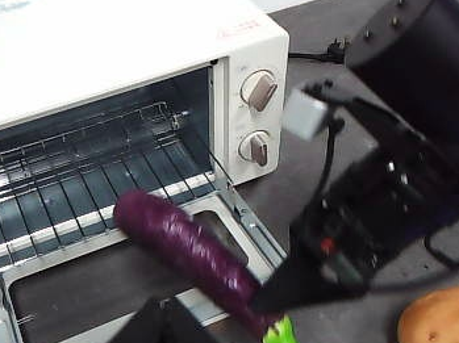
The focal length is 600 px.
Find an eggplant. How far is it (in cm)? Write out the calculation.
Pixel: (159, 226)
Edge pixels: (122, 196), (294, 335)
Span in pixels = √((294 − 122)² + (335 − 196)²) = 221 px
True span ≈ 19.1 cm
Depth = focal length × true span / span in pixels = 600 × 19.1 / 221 = 51.9 cm
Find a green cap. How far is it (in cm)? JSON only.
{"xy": [279, 339], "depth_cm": 47.3}
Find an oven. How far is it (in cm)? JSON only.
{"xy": [40, 105], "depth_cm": 49.8}
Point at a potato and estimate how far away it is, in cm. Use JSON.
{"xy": [449, 326], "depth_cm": 49.4}
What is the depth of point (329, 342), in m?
0.552
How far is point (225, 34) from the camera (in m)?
0.551
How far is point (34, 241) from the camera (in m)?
0.605
